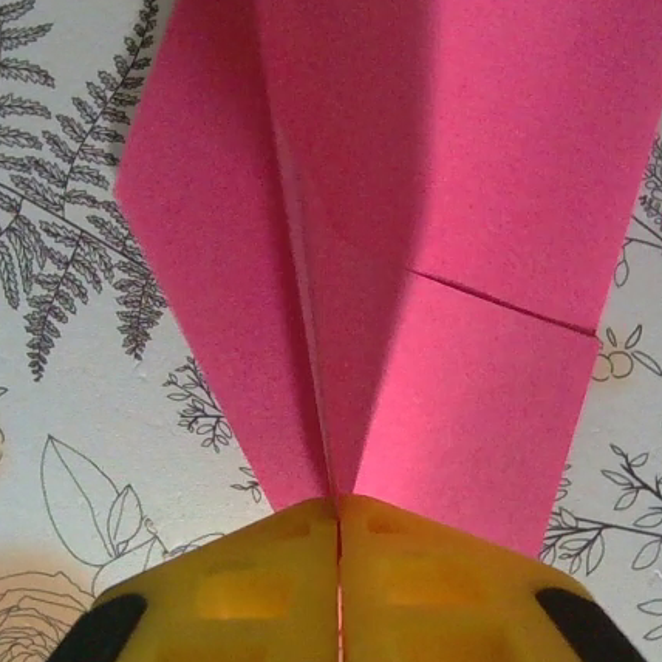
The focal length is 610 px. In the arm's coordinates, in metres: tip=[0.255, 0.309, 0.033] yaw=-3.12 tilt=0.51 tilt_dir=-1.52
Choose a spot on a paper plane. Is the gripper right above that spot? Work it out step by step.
Paper plane: at (450, 191)
Where the gripper would land: (339, 498)
Gap right in the image ~ 0.021 m
Gap up in the image ~ 0.056 m
Image right, in the arm's axes = (cos(yaw), sin(yaw)) = (cos(-3.12), sin(-3.12)) = (-1.000, -0.022)
Image up, in the arm's axes = (-sin(yaw), cos(yaw)) = (0.022, -1.000)
Move = gap right * image right + gap up * image up = 0.021 * (-1.000, -0.022) + 0.056 * (0.022, -1.000) = (-0.020, -0.056) m
Goal = tip + move = (0.255, 0.309) + (-0.020, -0.056) = (0.235, 0.253) m
Distance to move = sqrt((-0.020)**2 + (-0.056)**2) = 0.059 m
Lined up (within 0.02 m)? 0.059 >= 0.02, so no
